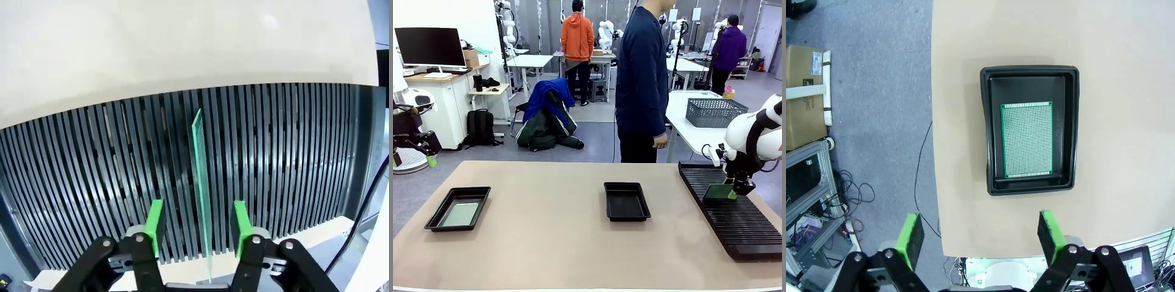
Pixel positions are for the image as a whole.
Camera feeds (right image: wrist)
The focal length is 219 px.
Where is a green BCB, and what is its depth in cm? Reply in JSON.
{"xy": [1028, 139], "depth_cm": 33.3}
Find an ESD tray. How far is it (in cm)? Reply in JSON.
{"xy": [1029, 70], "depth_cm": 27.6}
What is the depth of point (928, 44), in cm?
109.5
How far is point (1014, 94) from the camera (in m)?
0.311
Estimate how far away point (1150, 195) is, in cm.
36.8
